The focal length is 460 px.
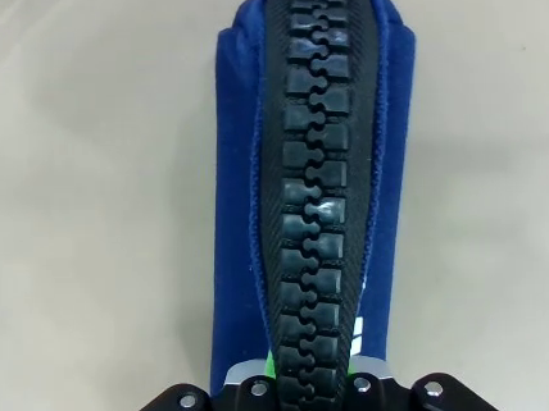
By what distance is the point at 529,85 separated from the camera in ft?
0.569

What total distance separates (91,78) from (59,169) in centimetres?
4.6

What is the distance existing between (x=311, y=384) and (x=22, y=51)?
198 mm

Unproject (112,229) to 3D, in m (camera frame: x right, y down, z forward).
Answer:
(-0.076, 0.011, 0.208)

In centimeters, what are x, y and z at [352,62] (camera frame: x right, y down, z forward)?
(1.5, -2.8, 8.6)

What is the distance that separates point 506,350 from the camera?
202mm

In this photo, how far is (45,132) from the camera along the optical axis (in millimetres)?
201

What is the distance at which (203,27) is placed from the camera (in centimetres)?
18.3

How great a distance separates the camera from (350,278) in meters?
0.090

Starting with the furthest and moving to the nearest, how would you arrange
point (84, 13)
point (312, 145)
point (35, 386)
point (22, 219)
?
point (35, 386) → point (22, 219) → point (84, 13) → point (312, 145)

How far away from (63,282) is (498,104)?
220mm

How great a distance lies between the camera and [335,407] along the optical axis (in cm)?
9.5

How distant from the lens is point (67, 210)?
208 millimetres

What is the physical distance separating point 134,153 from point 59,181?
4.2 cm

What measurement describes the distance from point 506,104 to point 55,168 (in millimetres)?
205

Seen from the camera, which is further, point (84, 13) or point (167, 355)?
point (167, 355)

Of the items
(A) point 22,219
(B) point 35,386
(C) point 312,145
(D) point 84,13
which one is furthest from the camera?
(B) point 35,386

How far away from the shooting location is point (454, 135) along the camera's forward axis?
0.598 ft

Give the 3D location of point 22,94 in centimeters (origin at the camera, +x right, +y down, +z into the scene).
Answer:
(-12.2, -5.3, 19.8)

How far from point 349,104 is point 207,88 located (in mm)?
116

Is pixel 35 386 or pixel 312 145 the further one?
pixel 35 386

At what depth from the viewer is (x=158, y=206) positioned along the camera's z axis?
203mm
